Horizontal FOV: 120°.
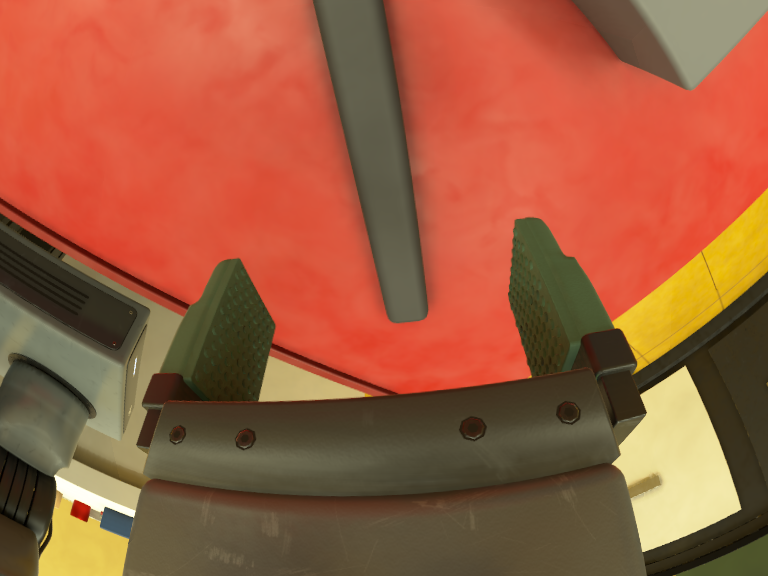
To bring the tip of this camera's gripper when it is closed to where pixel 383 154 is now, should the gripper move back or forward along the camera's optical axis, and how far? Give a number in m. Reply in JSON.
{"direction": "forward", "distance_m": 0.039}

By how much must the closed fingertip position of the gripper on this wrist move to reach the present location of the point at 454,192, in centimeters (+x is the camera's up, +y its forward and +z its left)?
(5.1, 6.9, -4.1)

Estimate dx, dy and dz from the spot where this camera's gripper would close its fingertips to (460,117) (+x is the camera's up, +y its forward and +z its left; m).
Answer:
(0.083, 0.038, -0.040)

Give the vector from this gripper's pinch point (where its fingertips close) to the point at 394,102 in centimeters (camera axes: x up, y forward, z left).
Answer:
(8.2, 2.2, -0.6)

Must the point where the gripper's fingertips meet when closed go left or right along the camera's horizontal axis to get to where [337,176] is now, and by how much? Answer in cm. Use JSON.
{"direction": "left", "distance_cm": 2.4}

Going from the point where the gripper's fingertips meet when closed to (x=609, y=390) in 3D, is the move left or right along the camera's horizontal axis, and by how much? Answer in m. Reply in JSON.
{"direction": "right", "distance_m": 0.049}

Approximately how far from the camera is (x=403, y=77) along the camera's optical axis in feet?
0.51

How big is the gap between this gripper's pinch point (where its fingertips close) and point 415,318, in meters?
0.12

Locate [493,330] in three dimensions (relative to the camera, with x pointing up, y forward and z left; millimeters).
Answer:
(-34, 285, -88)

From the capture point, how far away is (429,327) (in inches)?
11.08

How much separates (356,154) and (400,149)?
0.071ft

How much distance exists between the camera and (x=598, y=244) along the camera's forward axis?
0.732 feet

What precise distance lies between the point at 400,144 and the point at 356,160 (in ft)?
0.08

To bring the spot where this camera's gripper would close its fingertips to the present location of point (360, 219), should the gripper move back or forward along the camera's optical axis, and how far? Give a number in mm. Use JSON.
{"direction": "forward", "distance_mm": 83}

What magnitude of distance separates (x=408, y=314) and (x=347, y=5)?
0.622 ft

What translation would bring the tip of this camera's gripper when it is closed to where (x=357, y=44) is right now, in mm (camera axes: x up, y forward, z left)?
(101, 1, 10)

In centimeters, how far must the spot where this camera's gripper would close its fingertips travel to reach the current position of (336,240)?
10.1

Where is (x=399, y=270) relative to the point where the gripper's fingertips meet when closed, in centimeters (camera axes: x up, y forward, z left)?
(0.7, 9.0, -1.1)

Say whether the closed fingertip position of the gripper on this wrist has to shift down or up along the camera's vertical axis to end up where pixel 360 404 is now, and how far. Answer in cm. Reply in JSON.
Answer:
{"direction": "down", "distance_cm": 2.6}

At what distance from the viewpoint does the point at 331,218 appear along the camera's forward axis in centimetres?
21.3
